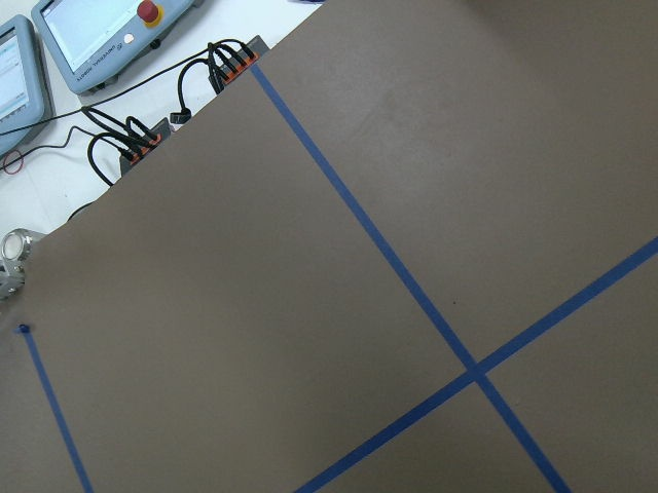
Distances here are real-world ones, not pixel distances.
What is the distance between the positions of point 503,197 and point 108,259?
1.414ft

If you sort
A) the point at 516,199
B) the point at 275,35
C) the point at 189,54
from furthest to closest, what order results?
the point at 189,54, the point at 275,35, the point at 516,199

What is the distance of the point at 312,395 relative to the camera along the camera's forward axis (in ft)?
1.452

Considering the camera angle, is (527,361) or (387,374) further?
(387,374)

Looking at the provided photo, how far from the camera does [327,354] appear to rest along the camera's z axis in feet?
1.463

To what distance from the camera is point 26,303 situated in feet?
1.869

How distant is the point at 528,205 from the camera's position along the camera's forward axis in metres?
0.418

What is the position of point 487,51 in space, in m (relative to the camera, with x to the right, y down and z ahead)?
(0.152, -0.186, 0.457)

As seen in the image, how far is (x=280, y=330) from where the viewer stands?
1.527 ft

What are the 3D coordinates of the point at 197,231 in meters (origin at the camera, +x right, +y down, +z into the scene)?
(-0.144, -0.015, 0.517)

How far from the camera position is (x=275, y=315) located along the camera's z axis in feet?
1.541

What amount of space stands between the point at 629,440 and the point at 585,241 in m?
0.157

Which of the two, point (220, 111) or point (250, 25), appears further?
point (250, 25)

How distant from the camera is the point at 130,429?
1.620ft

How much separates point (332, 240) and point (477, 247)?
5.37 inches

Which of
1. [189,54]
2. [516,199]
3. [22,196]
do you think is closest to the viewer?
[516,199]

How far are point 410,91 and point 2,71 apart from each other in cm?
70.4

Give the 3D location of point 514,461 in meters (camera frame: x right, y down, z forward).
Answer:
(0.148, 0.174, 0.381)

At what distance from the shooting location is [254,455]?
17.63 inches

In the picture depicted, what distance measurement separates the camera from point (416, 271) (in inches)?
17.17

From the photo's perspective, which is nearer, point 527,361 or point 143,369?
point 527,361

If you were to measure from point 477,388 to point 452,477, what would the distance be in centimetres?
7.5

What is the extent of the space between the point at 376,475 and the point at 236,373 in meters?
0.162
